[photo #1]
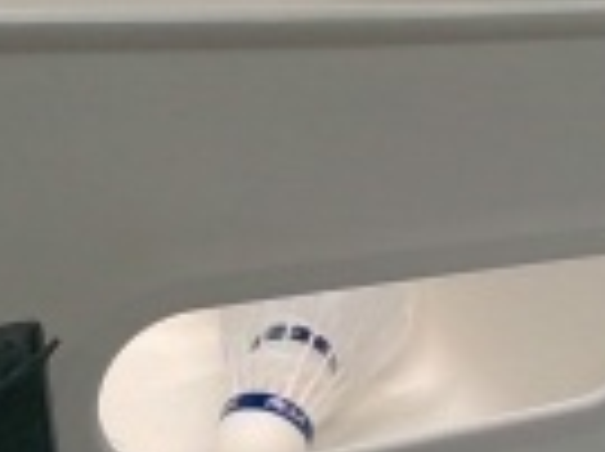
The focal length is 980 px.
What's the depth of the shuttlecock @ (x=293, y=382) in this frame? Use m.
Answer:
0.273
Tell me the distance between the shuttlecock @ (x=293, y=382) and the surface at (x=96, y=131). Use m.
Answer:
0.169
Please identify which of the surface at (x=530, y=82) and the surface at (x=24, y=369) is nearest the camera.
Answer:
surface at (x=24, y=369)
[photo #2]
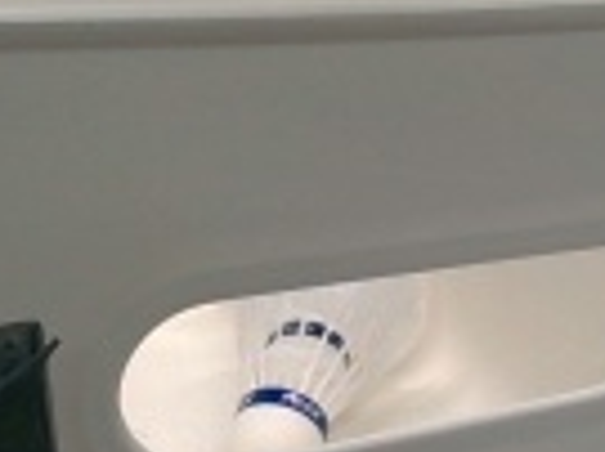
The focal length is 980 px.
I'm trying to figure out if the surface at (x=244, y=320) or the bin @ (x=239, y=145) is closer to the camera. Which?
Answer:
bin @ (x=239, y=145)
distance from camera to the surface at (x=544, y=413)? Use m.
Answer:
0.155
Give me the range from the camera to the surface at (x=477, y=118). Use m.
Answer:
0.131
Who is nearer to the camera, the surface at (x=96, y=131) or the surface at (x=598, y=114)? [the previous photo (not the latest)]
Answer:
surface at (x=96, y=131)
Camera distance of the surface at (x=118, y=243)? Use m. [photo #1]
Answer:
0.121
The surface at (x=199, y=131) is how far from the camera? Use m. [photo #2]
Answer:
0.120
